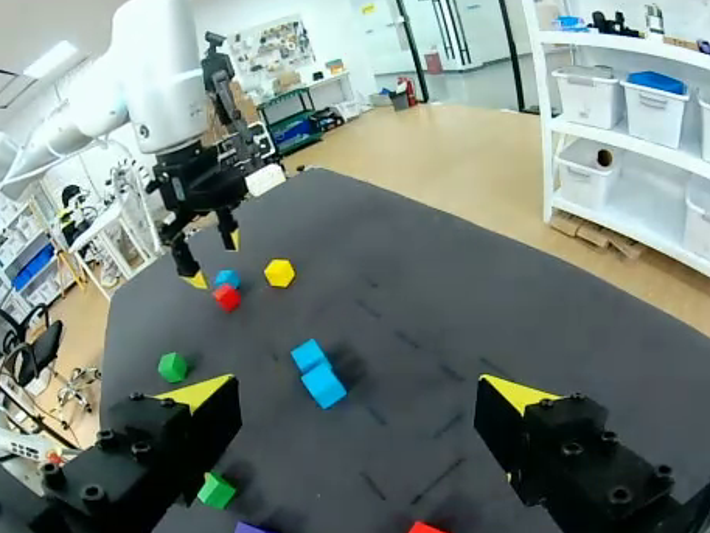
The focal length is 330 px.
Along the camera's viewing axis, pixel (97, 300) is 2546 mm out.
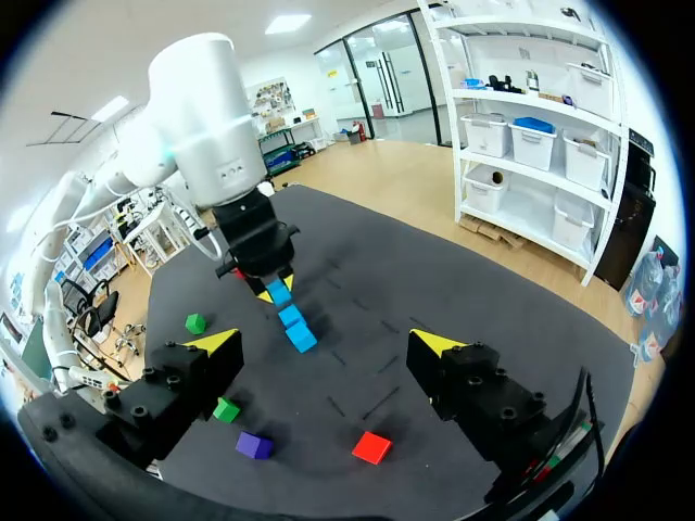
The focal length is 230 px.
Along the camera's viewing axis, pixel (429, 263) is 385 mm out.
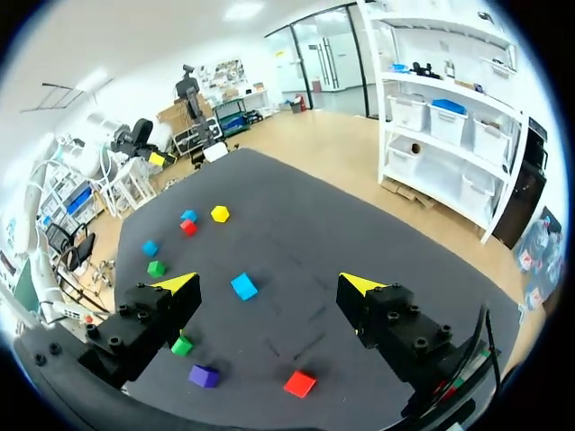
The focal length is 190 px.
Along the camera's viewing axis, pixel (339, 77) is 2995 mm out.
